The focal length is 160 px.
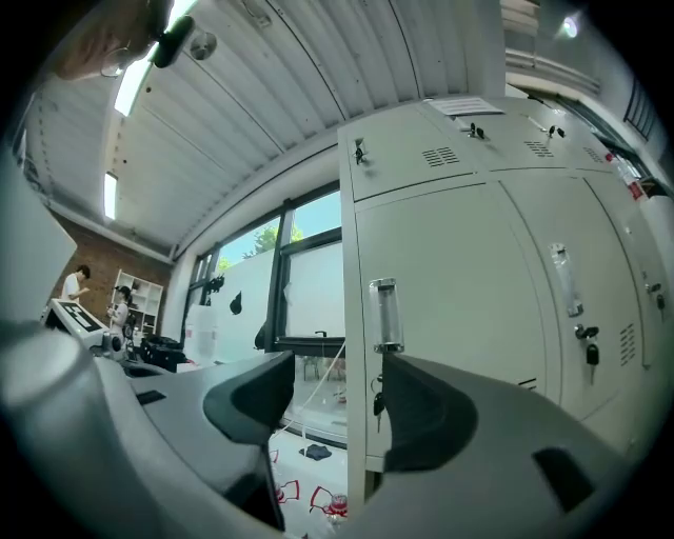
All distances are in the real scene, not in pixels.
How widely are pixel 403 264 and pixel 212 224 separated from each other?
282.8 centimetres

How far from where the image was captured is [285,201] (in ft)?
5.593

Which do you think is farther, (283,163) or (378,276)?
(283,163)

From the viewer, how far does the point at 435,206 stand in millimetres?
237

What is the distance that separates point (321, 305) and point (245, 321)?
2.999ft

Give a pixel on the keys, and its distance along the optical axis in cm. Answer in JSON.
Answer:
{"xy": [376, 403], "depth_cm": 16.1}

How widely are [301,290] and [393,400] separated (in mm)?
1232

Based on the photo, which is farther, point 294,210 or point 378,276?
point 294,210

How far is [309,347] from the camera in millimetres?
1031

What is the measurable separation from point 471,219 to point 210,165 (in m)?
2.390

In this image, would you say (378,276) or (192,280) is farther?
(192,280)

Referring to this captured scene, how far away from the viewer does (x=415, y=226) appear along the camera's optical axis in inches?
9.58

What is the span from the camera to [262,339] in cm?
119.4

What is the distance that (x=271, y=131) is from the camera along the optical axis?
47.07 inches

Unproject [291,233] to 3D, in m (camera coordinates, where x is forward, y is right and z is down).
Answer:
(1.589, -0.485, -0.418)

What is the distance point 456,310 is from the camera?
18.1 centimetres

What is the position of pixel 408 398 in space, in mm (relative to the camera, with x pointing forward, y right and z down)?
(66, 36, 65)

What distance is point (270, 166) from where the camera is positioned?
1.487m
